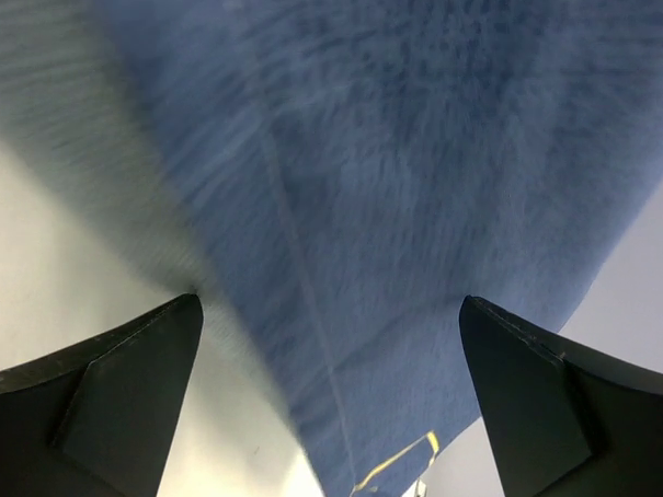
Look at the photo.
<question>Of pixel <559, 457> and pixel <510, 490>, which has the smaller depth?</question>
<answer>Looks like pixel <559, 457>.</answer>
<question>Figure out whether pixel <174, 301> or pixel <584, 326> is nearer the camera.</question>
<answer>That's pixel <174, 301>.</answer>
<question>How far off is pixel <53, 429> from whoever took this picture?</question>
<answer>Somewhere near 7.1 centimetres.</answer>
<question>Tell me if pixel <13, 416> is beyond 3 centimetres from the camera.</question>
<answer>yes</answer>
